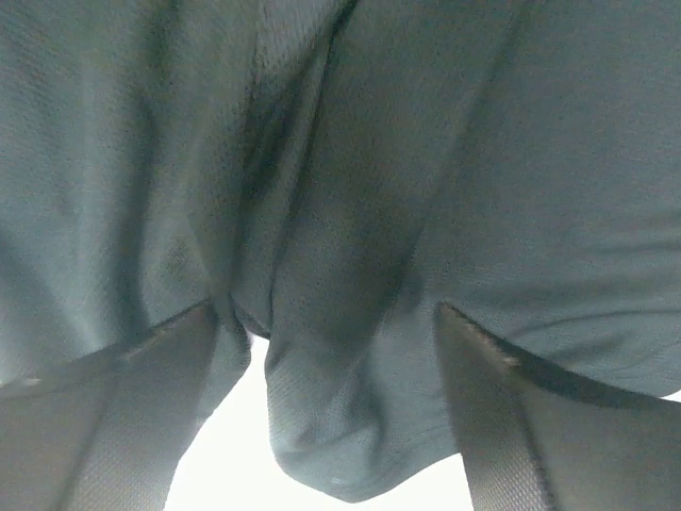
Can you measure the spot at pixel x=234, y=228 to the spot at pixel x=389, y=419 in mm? 122 millimeters.
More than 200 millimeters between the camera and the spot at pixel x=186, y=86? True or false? False.
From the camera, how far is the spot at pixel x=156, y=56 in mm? 126 millimeters.
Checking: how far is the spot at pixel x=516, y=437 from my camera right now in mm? 80 millimeters.
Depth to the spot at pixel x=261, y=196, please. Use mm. 145 millimeters.
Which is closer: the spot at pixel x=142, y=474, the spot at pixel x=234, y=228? The spot at pixel x=142, y=474.
